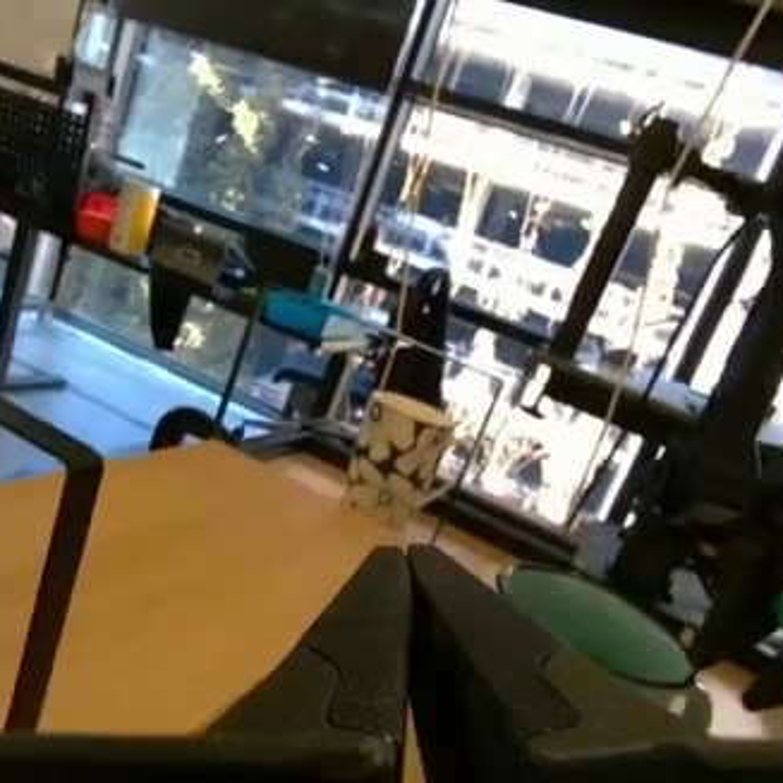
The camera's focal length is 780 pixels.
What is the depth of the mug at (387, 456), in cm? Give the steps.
Real size ~ 7.5 cm
Opposite edges: (356, 446), (436, 472)
Size in the image = sqrt((436 - 356)**2 + (472 - 446)**2) = 84 px
Distance = focal length * real size / size in the image = 780 * 7.5 / 84 = 69.6 cm
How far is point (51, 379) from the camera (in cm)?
328.9
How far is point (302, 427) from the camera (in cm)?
86.7
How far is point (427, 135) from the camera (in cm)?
336.3
